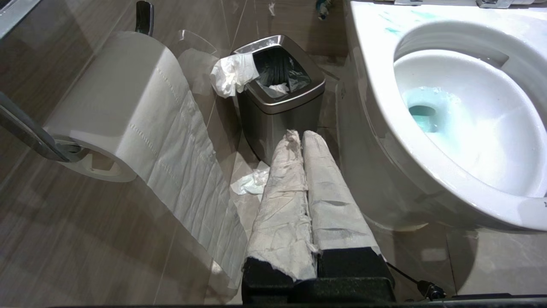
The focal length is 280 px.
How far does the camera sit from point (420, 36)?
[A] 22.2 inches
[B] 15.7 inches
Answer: A
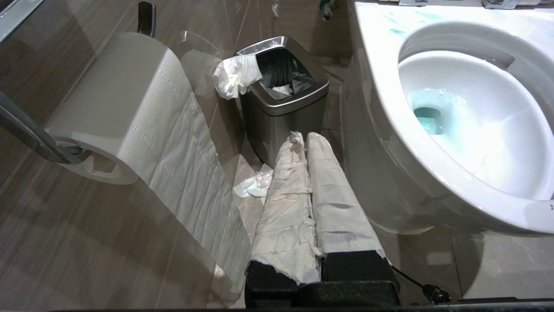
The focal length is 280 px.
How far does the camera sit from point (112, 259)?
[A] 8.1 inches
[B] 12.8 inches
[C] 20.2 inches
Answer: B
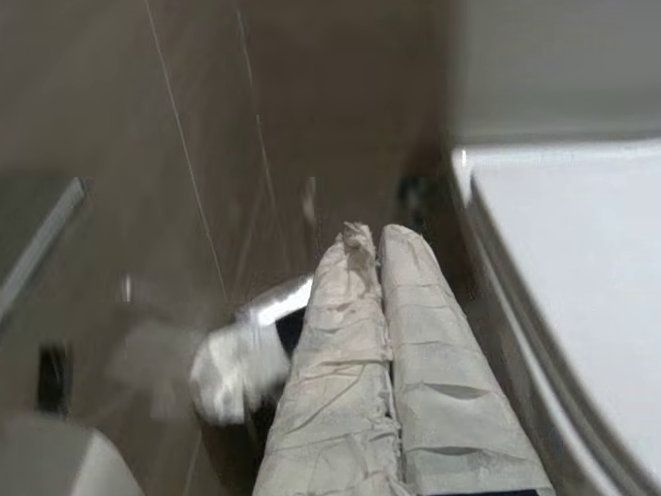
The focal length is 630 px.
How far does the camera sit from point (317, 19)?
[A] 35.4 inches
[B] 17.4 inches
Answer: A
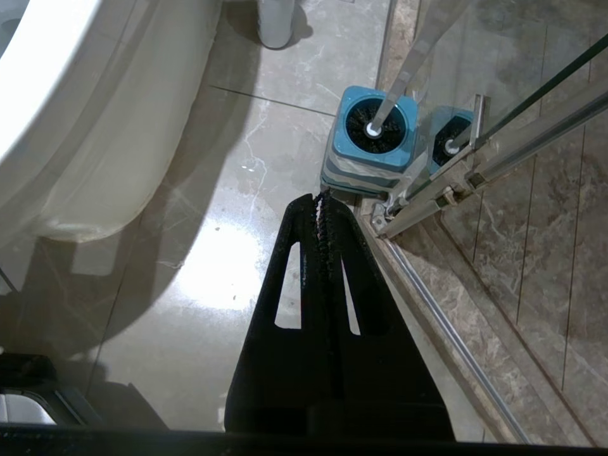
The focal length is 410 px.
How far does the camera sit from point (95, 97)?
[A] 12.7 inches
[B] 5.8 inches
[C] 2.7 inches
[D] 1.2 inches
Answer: A
